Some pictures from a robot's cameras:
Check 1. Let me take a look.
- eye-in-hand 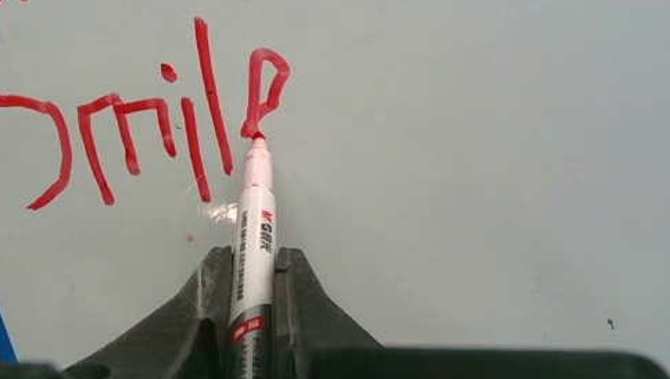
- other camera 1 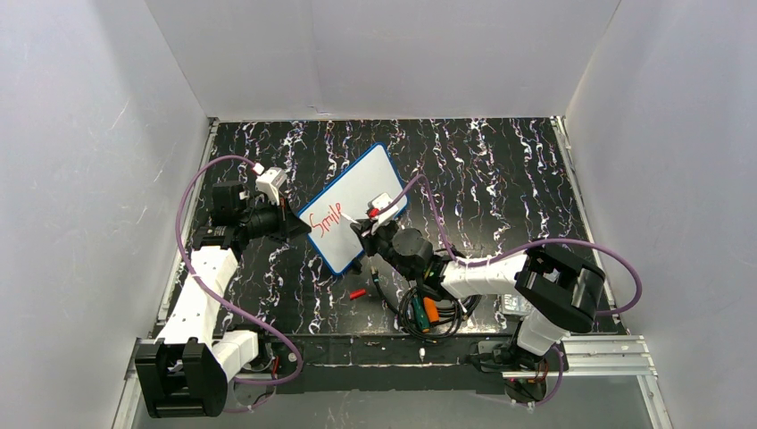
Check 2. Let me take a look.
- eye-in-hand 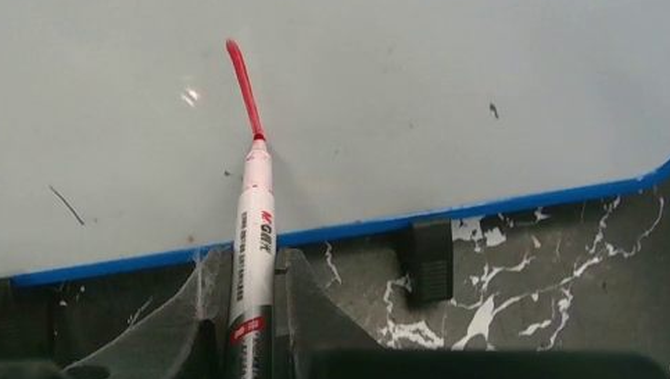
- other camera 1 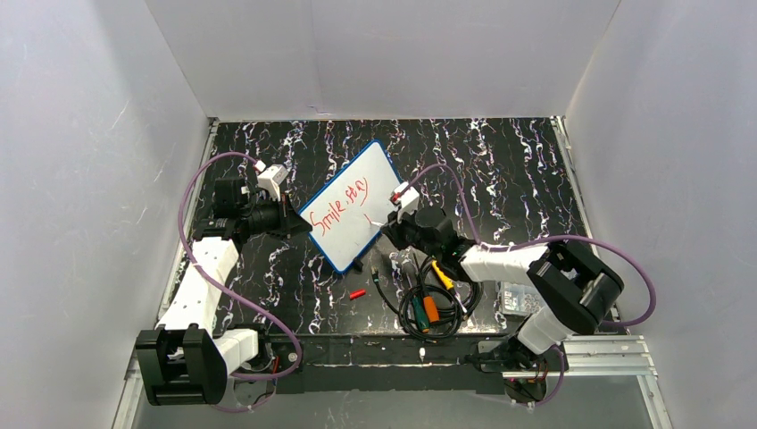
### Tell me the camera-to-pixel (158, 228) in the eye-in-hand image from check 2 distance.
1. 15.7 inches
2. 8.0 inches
2.

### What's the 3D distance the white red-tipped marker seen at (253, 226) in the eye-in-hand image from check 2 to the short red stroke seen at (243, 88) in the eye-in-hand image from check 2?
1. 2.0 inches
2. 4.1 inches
1.

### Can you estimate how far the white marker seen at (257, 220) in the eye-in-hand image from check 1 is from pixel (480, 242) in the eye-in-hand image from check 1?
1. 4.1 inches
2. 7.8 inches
1.

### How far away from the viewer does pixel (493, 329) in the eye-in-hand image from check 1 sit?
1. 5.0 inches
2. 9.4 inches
2.

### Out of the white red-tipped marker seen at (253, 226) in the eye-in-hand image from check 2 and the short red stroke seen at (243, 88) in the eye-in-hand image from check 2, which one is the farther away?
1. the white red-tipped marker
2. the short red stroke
2.

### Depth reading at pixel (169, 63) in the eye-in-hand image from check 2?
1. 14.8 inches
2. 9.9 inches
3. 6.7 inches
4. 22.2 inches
3.

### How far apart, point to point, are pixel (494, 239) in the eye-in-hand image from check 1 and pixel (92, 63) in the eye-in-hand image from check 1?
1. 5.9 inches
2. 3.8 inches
1.

